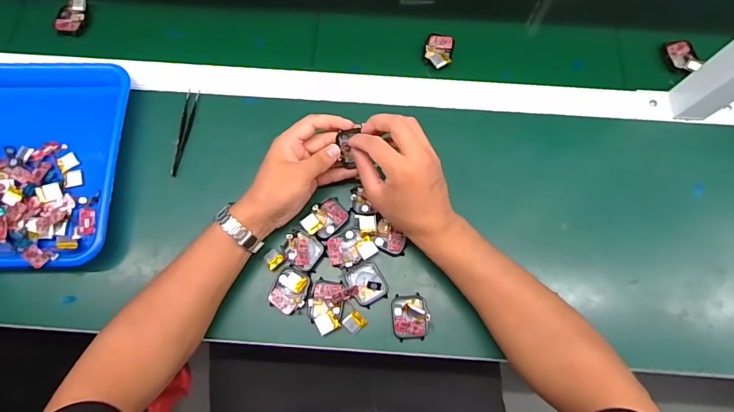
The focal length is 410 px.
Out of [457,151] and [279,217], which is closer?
[279,217]

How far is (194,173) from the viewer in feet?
1.626

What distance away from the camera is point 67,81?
0.488m

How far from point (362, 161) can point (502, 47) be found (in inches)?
11.47

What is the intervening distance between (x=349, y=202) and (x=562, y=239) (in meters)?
0.248

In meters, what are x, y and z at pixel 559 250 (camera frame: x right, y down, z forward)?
(0.220, 0.050, 0.468)

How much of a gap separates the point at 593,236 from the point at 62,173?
62.3 centimetres

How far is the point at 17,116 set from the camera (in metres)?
0.496

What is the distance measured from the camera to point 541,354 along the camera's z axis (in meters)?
0.372

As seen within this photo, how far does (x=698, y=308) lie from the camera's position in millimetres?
443

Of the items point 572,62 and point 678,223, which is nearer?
point 678,223

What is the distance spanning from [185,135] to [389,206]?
0.277m

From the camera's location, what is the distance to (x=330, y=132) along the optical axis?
439mm

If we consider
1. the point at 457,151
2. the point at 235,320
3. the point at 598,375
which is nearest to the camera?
the point at 598,375

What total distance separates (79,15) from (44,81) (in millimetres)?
121

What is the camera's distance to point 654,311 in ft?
1.471

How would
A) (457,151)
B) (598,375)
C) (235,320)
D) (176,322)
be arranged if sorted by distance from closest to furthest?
(598,375)
(176,322)
(235,320)
(457,151)

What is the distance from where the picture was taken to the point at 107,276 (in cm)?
46.0

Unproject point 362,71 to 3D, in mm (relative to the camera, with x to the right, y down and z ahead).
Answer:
(-7, -184, 561)

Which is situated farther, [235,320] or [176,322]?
[235,320]

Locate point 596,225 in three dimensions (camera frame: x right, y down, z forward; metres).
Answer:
(0.267, 0.023, 0.479)

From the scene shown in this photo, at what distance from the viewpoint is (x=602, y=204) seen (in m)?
0.486

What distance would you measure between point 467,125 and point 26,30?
22.72 inches
